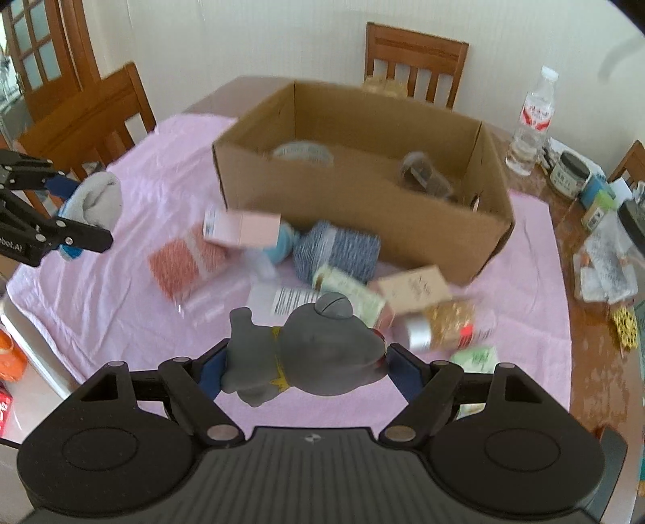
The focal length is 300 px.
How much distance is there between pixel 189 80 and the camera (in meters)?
1.260

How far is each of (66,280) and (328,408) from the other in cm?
35.9

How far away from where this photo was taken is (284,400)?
23.7cm

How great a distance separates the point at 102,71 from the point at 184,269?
6.677 feet

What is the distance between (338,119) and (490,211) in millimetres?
265

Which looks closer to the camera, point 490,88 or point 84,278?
point 84,278

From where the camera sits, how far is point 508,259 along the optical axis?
1.068 ft

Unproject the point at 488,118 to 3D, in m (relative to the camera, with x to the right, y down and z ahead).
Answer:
(0.726, -0.654, 0.961)

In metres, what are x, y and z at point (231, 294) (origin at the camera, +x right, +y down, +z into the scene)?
(-0.082, 0.018, 0.296)

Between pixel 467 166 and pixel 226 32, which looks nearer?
pixel 467 166

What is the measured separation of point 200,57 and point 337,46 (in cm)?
70.2

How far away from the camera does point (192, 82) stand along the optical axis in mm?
1269

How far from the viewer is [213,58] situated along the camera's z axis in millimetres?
1131

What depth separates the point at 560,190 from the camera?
1.364 ft

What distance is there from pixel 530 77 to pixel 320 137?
1039 mm

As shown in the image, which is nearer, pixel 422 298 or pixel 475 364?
pixel 475 364

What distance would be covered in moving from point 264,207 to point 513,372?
0.279 m

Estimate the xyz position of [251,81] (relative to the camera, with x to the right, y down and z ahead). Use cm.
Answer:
(-16.3, -52.2, 66.8)

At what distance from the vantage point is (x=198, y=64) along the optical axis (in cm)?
116.9

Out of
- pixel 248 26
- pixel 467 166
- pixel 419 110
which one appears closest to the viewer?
pixel 419 110

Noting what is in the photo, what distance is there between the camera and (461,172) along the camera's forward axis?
0.404m

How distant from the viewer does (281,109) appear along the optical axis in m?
0.377

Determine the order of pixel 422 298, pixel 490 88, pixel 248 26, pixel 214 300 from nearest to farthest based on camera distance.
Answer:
pixel 422 298, pixel 214 300, pixel 490 88, pixel 248 26
